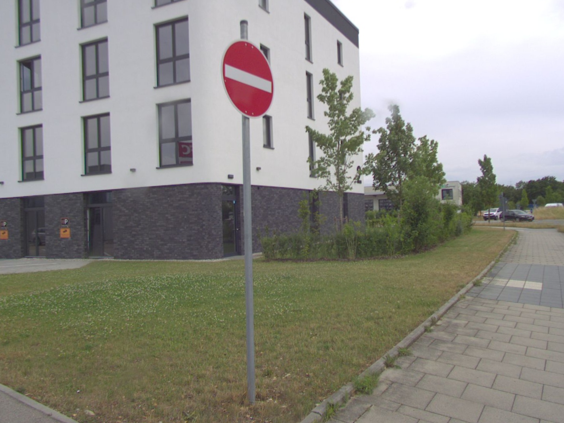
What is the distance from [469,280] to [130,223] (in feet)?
43.1

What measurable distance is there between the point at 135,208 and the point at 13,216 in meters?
7.50

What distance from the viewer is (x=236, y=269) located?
1147cm

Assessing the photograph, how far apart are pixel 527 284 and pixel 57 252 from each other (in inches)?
709

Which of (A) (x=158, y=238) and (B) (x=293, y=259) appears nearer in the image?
(B) (x=293, y=259)

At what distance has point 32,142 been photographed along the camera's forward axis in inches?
746

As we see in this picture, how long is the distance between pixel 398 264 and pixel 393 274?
2183 mm

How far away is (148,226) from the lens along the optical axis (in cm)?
1619

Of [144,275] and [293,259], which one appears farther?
[293,259]

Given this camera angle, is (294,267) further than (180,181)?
No

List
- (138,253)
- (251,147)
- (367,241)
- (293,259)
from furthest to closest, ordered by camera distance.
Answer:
(251,147)
(138,253)
(293,259)
(367,241)

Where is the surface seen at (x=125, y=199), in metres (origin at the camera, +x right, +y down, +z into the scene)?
(-6.53, -0.48, 16.67)

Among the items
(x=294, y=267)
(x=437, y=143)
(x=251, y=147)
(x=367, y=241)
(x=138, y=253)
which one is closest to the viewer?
(x=294, y=267)

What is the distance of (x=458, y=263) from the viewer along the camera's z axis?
1106 centimetres

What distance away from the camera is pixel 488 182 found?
1743 inches

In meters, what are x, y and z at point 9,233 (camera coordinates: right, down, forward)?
(-13.21, 1.02, 19.33)

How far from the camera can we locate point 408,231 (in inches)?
591

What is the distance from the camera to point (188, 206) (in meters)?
15.5

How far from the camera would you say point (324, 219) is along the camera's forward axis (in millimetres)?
23246

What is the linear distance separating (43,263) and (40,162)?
525 cm

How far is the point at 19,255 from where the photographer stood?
1906 cm

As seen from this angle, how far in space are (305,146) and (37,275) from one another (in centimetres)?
1382

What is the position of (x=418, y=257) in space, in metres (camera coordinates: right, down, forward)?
(4.21, 1.39, 12.58)
